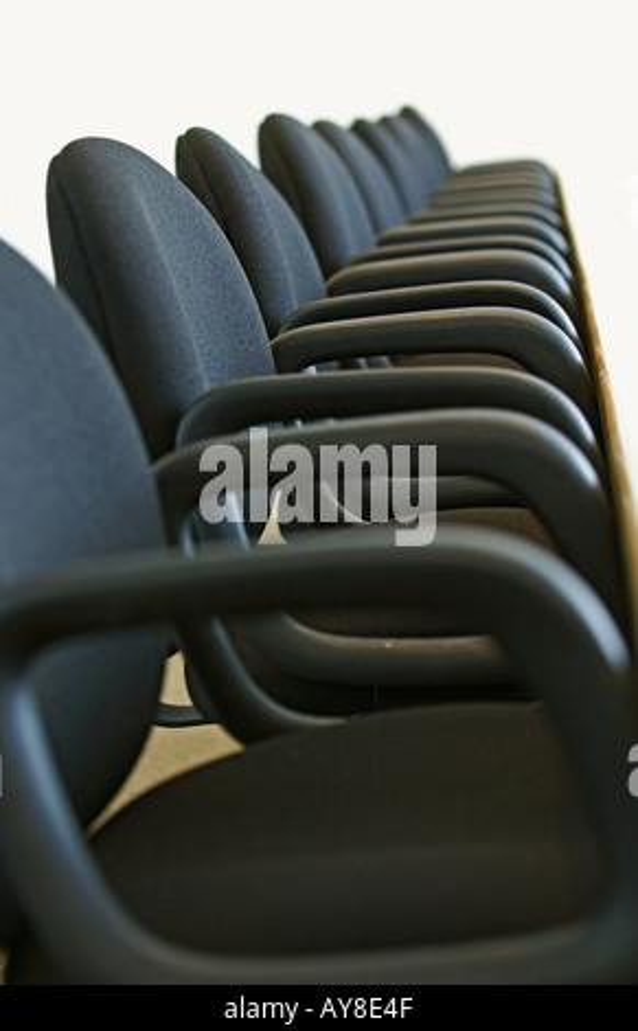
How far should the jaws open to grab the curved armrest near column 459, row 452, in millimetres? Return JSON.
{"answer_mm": 58}
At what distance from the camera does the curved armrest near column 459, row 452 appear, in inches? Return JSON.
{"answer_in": 75.2}
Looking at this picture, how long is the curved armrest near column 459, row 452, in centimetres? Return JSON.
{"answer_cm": 37.5}
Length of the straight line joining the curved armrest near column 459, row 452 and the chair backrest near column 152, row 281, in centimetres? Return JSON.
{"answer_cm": 36.6}
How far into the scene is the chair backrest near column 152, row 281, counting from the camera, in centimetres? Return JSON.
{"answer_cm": 209.4}
